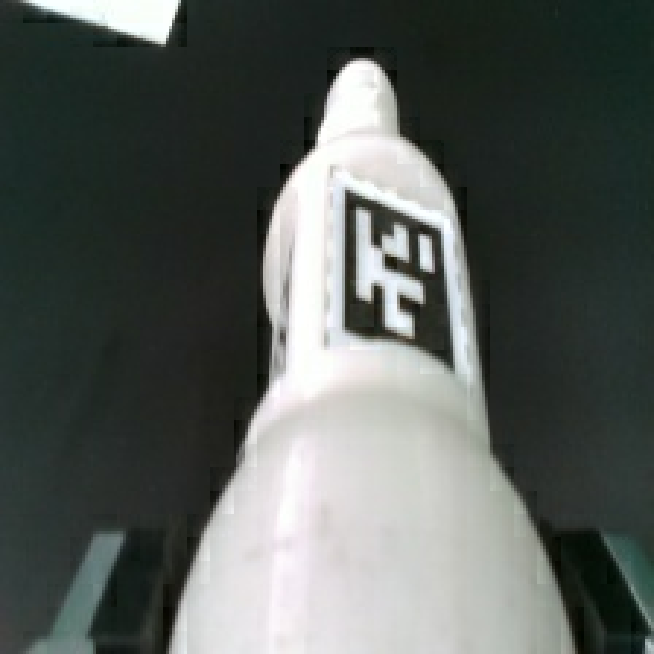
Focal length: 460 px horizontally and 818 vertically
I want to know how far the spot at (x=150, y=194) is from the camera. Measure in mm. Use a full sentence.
Seen from the camera, the spot at (x=150, y=194) lies at a depth of 139 millimeters.
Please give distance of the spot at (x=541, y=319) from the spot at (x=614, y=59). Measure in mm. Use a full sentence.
The straight-line distance between the spot at (x=541, y=319) and the spot at (x=614, y=59) is 76 millimeters.
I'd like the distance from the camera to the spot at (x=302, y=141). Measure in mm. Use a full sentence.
The spot at (x=302, y=141) appears at a camera distance of 148 millimeters.
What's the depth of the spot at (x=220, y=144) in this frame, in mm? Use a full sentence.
Measured from the camera, the spot at (x=220, y=144) is 146 millimeters away.
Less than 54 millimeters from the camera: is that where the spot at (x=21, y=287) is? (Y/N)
N
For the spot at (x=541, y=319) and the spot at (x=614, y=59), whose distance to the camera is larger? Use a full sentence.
When the spot at (x=541, y=319) and the spot at (x=614, y=59) are compared by camera distance, the farther is the spot at (x=614, y=59).
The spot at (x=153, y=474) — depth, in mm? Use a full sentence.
Seen from the camera, the spot at (x=153, y=474) lies at a depth of 112 millimeters.
